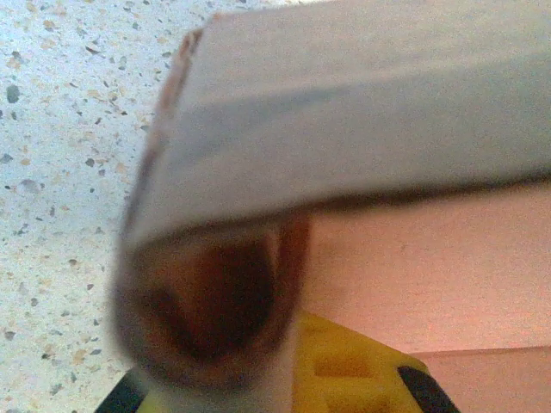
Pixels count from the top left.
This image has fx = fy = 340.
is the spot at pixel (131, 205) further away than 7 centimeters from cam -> yes
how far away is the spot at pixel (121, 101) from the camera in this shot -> 10.7 centimeters
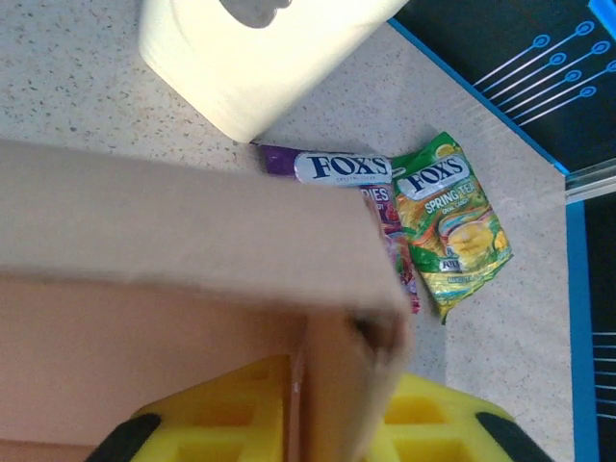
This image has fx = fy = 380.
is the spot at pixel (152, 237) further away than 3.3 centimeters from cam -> yes
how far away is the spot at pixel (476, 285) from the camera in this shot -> 37.9 centimeters
